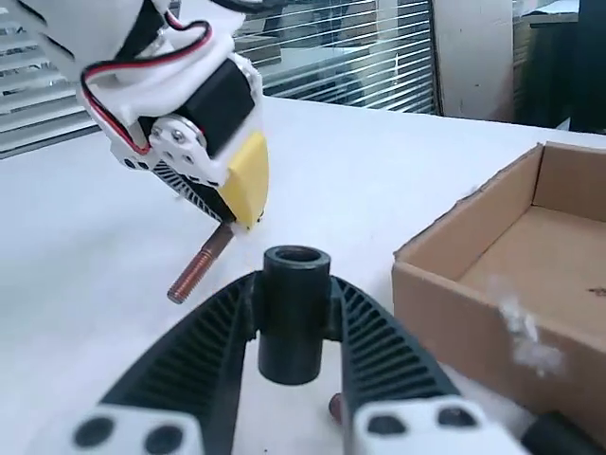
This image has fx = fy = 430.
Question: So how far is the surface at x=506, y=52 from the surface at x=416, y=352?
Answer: About 48.7 inches.

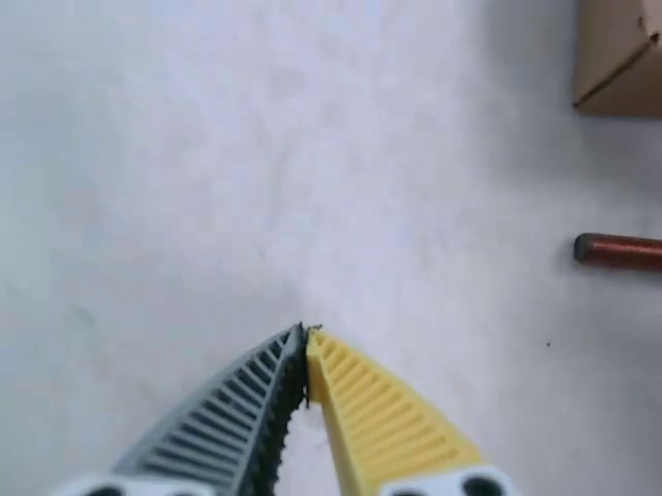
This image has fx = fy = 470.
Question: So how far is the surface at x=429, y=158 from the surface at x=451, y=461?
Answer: About 3.7 inches.

